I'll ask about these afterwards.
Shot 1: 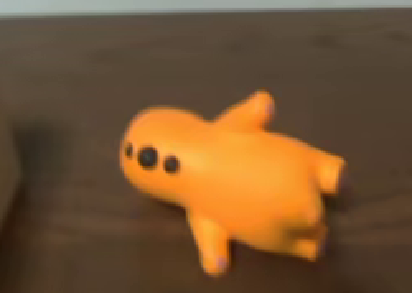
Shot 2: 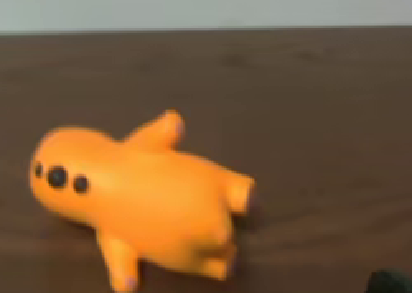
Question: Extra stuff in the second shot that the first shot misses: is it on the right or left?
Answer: right

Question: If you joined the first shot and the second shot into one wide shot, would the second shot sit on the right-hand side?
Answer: yes

